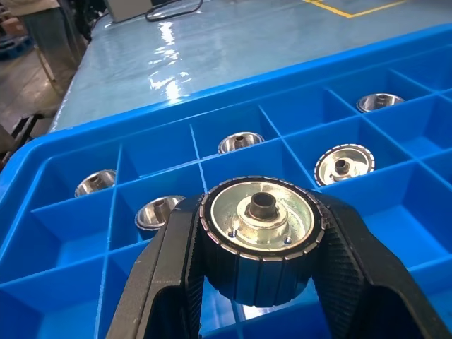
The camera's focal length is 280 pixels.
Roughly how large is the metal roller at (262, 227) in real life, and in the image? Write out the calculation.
True size ≈ 3.9 cm
Endpoints: (262, 176), (262, 306)
Apparent size = 306 − 176 = 130 px
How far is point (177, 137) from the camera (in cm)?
21.2
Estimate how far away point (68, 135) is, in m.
0.20
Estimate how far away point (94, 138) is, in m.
0.20
